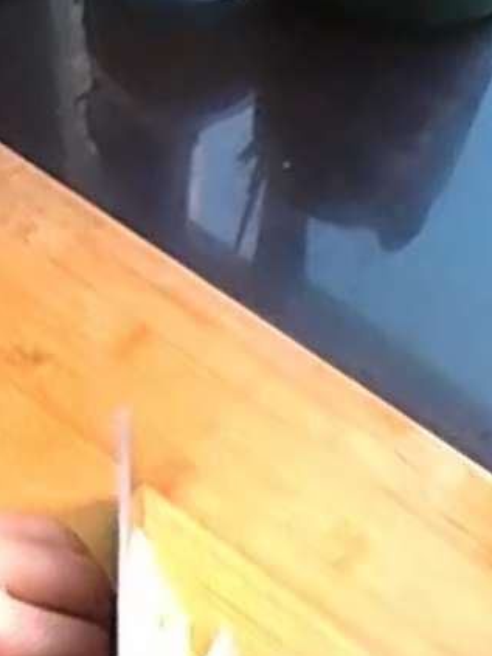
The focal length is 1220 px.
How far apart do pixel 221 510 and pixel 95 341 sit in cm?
9.0

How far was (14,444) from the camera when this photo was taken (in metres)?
0.51

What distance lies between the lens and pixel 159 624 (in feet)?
1.56

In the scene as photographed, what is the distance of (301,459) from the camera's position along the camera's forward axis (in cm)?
51.6

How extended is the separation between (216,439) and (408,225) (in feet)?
0.53

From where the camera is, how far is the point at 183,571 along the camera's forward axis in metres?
0.49

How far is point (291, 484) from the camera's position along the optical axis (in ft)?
1.68

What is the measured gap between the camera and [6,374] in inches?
20.50

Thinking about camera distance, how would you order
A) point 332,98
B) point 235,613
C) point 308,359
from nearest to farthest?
point 235,613 → point 308,359 → point 332,98

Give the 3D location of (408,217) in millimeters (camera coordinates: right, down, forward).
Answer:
(81, -55, 607)

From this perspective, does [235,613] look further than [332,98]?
No

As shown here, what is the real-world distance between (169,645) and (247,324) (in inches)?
5.52

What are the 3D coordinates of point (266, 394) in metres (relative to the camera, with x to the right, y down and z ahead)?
(0.009, 0.028, 0.528)

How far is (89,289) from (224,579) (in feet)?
0.45

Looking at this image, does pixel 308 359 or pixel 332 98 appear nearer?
pixel 308 359

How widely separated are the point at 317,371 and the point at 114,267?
0.334ft

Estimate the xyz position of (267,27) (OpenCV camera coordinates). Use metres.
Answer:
(0.013, -0.179, 0.714)

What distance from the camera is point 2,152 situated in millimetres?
572

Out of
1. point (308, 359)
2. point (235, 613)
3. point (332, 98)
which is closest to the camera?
point (235, 613)

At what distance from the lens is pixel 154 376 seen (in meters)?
0.53

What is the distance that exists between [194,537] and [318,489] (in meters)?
0.05

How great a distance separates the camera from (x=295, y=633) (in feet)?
1.60
